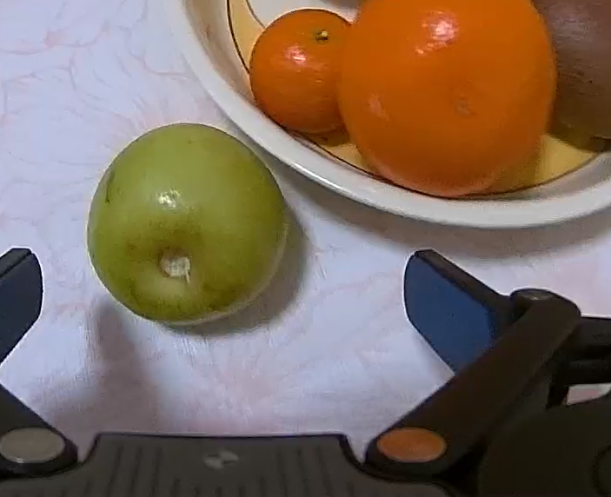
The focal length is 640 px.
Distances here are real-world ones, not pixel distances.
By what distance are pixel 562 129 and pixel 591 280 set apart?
50 mm

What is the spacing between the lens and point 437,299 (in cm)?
13.0

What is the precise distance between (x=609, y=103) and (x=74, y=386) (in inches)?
7.14

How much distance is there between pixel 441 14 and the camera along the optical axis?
0.14 m

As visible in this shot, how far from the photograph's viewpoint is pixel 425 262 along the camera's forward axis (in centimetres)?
13.6

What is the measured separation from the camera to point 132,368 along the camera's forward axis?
18.7 cm

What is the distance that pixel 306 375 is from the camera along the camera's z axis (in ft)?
0.61

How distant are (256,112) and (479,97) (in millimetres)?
62

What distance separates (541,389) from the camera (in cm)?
8.2

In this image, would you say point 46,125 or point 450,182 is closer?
point 450,182

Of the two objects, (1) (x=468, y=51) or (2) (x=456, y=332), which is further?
(1) (x=468, y=51)

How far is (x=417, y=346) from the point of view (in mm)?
190

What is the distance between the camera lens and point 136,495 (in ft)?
0.18

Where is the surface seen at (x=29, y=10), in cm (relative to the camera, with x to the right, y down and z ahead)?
(-11.0, -9.2, 22.9)

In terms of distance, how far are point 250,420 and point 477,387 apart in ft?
0.38

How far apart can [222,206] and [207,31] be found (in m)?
0.07

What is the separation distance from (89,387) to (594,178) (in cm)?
16.4

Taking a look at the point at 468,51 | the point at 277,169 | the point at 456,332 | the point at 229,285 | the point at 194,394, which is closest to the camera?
the point at 456,332

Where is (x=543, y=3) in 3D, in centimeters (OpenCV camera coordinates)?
(7.6, -7.1, 18.1)

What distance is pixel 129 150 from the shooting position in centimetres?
16.2

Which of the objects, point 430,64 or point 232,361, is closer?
point 430,64

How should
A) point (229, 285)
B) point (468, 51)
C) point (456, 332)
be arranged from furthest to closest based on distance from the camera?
1. point (229, 285)
2. point (468, 51)
3. point (456, 332)

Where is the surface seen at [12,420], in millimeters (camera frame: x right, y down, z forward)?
(-31, 20, 65)
